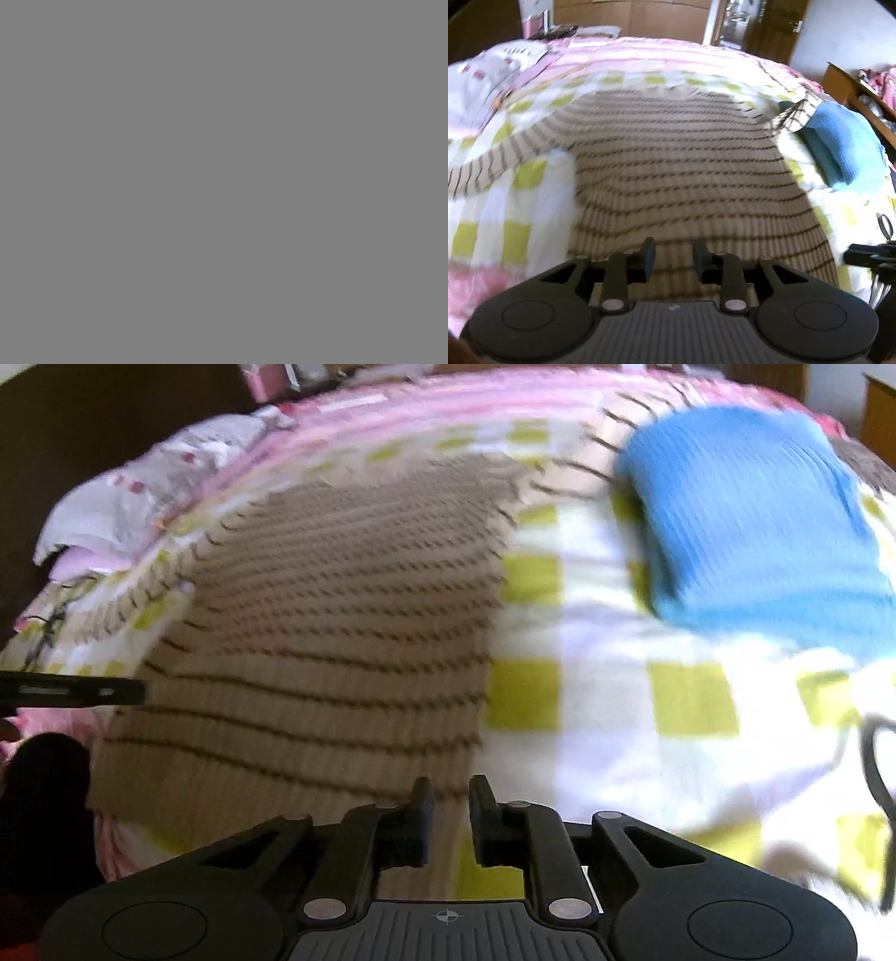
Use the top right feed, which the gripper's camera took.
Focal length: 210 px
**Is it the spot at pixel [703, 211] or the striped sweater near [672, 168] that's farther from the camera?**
striped sweater near [672, 168]

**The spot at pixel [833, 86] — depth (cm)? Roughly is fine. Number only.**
121

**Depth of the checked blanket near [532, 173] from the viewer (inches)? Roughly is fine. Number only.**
10

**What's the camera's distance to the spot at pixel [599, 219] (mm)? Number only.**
227

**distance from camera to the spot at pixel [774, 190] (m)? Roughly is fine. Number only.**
0.30

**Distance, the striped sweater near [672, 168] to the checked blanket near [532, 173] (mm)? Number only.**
213

